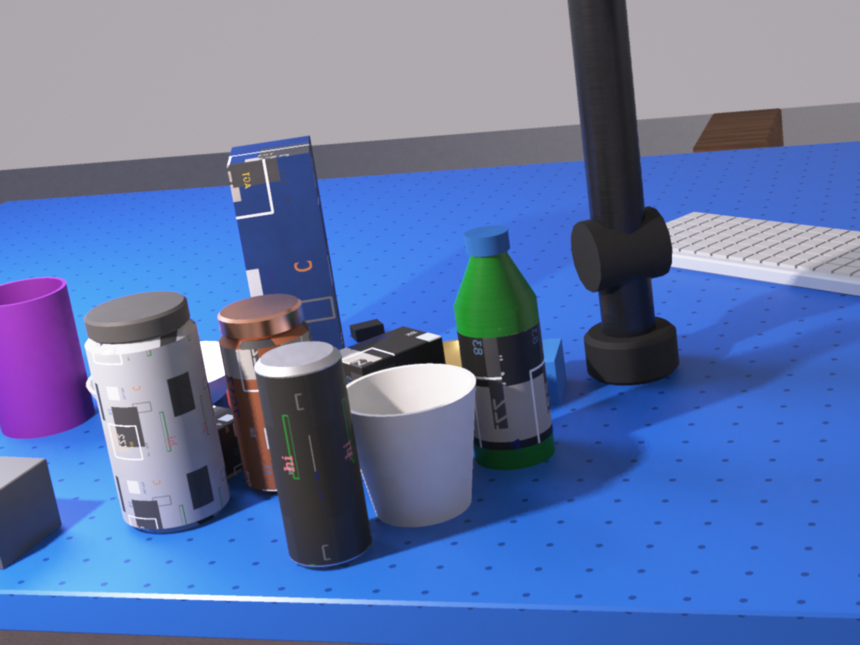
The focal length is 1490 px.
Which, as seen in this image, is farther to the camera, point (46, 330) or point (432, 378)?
point (46, 330)

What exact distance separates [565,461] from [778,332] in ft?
0.92

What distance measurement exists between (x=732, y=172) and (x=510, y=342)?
0.83m

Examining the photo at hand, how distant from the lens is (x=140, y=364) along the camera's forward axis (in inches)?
37.74

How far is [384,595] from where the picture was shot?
2.870ft

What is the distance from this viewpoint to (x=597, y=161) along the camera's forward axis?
3.611 feet

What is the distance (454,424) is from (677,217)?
719 mm

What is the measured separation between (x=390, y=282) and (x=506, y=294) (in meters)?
0.52

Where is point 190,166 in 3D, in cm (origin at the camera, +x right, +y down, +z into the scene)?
(-95.3, -62.0, 590.7)

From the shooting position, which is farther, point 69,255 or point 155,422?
point 69,255

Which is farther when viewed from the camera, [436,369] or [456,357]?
[456,357]

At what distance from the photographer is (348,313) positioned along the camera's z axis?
4.663ft

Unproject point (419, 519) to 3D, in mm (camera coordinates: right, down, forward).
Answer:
(-7, 126, 954)

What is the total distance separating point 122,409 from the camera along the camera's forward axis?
971 millimetres

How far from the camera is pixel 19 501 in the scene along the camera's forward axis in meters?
1.00

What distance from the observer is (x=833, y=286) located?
127.6 centimetres

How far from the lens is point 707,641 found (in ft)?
2.67

